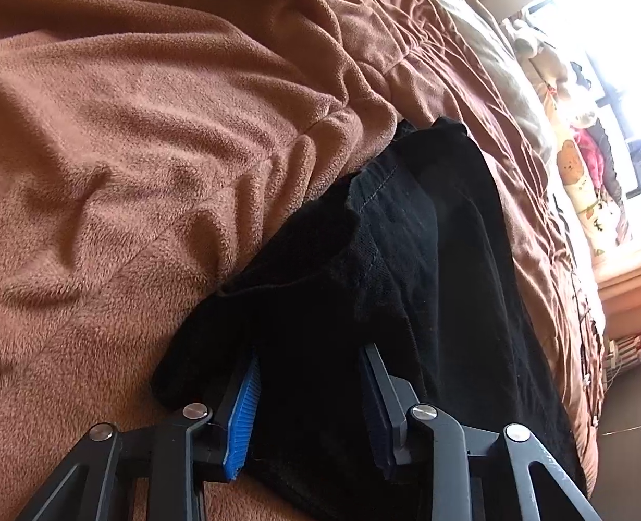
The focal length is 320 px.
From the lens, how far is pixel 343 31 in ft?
0.69

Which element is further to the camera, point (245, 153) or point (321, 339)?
point (245, 153)

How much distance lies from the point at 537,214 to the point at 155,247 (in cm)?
52.4

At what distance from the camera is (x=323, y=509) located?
0.10 m

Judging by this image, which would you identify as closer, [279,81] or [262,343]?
[262,343]

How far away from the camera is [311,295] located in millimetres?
103

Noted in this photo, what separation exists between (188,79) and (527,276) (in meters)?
0.35

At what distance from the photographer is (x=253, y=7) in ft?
0.48

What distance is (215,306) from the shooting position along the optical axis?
101 millimetres

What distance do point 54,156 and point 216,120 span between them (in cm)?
8.0

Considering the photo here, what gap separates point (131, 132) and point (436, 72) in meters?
0.36

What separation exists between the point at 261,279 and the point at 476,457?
86 mm

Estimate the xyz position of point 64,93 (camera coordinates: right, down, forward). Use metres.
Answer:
(-0.102, -0.068, 0.085)

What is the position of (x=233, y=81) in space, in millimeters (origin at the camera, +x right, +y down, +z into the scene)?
(-47, -100, 154)

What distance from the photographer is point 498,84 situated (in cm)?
50.6

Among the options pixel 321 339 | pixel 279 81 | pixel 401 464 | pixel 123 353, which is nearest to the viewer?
pixel 401 464

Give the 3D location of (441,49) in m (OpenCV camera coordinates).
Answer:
(0.202, -0.343, 0.415)

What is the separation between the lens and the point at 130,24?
4.19 inches

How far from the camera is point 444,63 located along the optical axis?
41.8 centimetres

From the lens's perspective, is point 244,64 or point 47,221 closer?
point 47,221

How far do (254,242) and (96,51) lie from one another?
12.0 centimetres

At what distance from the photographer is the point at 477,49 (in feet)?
1.59

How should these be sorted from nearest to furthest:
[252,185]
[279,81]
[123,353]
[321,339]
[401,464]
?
[401,464] → [123,353] → [321,339] → [252,185] → [279,81]
